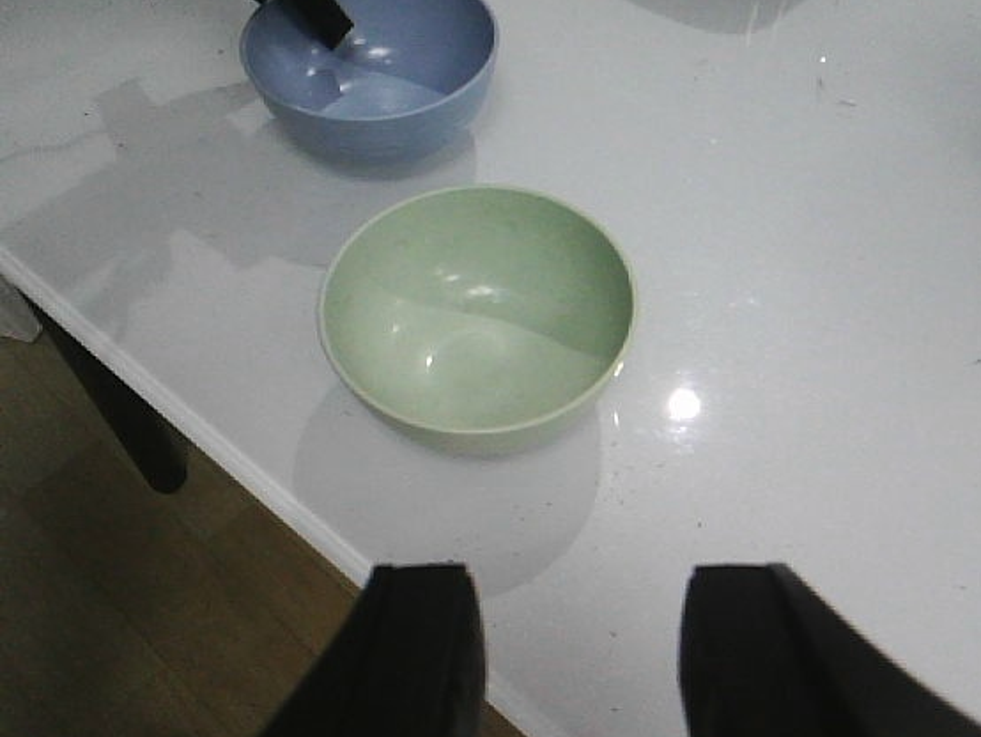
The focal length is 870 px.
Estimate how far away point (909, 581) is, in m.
0.365
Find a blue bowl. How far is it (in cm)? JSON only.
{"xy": [402, 84], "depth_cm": 52.0}
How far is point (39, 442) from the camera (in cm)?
125.1
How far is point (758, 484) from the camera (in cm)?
38.8
